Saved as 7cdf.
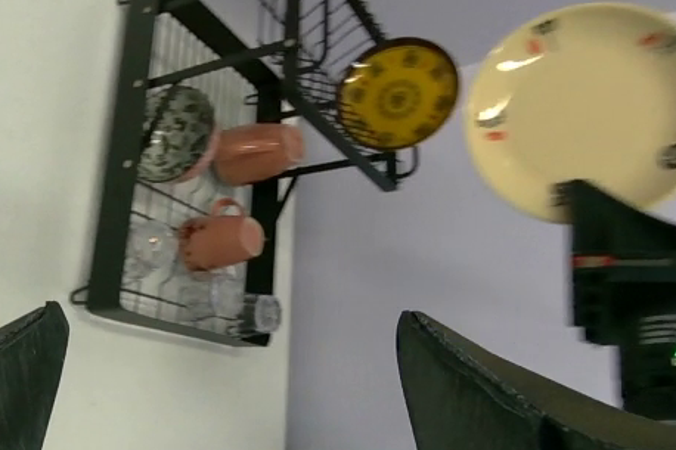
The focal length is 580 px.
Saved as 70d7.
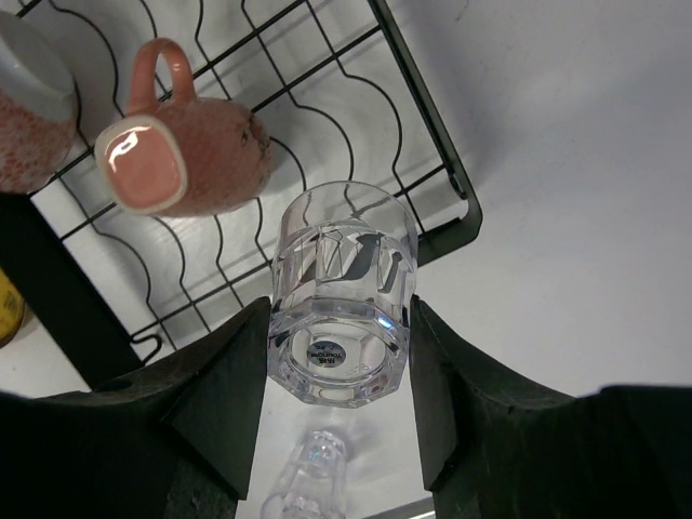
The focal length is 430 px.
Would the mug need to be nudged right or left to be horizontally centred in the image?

Right.

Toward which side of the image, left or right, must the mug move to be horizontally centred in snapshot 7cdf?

Right.

